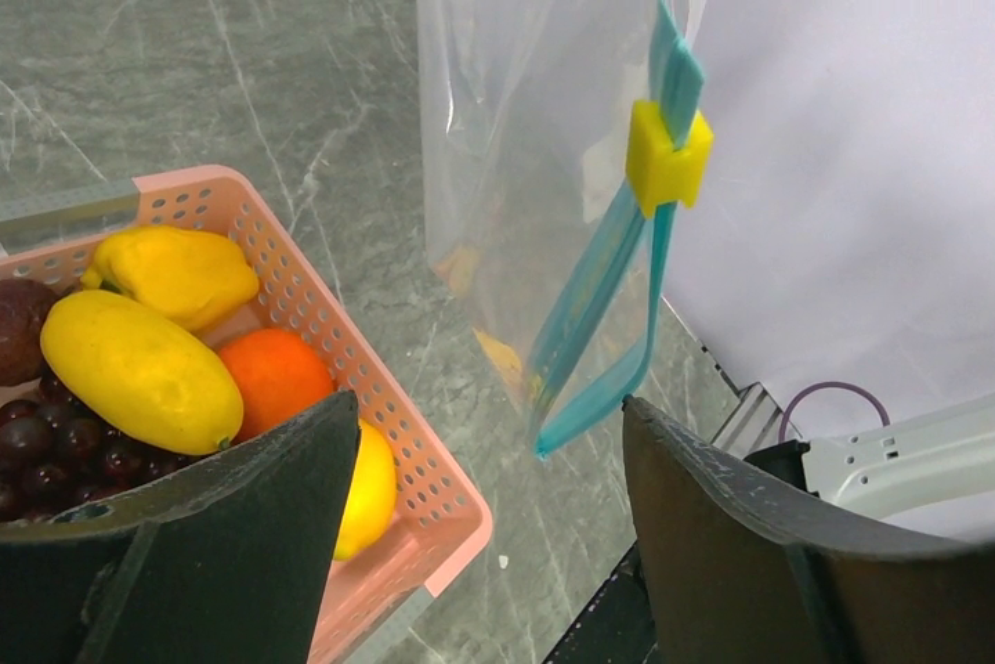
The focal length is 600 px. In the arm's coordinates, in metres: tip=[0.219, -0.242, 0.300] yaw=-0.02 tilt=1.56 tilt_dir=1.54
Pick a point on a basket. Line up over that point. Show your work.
Basket: pixel (202, 201)
Spot straight below the gripper: (224, 624)
Offset right in the image ≈ -0.098 m
Offset up in the image ≈ 0.225 m
Image right, in the arm's axes = (cos(yaw), sin(yaw)) = (cos(-0.02), sin(-0.02)) = (1.000, -0.020)
Image up, in the arm's axes = (-sin(yaw), cos(yaw)) = (0.020, 1.000)
Move = offset right × image right + offset up × image up = -0.098 × (1.000, -0.020) + 0.225 × (0.020, 1.000) = (-0.093, 0.227) m
Target = tip + move = (0.219, -0.242) + (-0.093, 0.227) = (0.126, -0.015) m
Distance to move = √((-0.093)² + 0.227²) = 0.245 m
Lined up to begin with (within 0.02 m)? 0.245 ≥ 0.02, so no
